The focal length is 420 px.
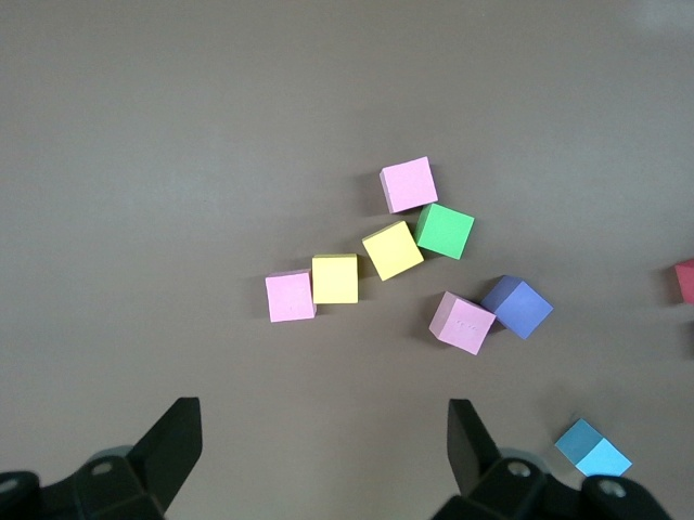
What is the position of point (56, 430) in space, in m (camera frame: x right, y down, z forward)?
(-0.452, 0.256, 0.641)

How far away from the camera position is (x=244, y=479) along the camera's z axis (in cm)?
65.6

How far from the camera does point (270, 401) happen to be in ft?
2.11

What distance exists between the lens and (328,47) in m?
0.59

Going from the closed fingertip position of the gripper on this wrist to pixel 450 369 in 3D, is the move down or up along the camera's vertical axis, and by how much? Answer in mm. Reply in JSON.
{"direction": "down", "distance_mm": 100}

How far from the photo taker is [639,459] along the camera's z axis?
66.6 cm

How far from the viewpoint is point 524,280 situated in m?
0.63

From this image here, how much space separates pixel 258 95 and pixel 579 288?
55.4cm

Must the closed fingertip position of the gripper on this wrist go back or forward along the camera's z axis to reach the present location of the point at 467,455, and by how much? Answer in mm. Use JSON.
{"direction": "back", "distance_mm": 41}

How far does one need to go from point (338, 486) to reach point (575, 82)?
27.81 inches

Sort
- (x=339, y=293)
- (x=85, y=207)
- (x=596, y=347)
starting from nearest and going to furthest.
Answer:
1. (x=339, y=293)
2. (x=85, y=207)
3. (x=596, y=347)

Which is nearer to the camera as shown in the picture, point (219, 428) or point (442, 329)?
point (442, 329)

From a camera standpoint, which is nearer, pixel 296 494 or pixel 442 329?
pixel 442 329

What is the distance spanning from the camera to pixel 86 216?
60.7cm

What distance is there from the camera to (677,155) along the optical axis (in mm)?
616

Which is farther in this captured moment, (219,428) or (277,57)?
(219,428)

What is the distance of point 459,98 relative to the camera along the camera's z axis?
601mm

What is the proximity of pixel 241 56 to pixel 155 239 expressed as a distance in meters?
0.29

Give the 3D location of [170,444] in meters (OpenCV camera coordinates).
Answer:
(-0.055, 0.055, 0.127)

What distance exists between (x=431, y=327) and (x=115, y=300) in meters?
0.47

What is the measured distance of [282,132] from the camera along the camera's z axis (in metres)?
0.60

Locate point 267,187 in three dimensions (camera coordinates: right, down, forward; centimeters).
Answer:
(-12.0, -11.1, 60.9)

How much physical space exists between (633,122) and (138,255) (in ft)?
2.47

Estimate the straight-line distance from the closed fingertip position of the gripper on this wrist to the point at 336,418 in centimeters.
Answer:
51.5

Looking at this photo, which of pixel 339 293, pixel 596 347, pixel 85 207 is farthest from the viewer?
pixel 596 347

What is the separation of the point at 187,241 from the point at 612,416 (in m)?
0.71

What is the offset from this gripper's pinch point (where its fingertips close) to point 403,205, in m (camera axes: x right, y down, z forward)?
(0.081, -0.141, 0.391)
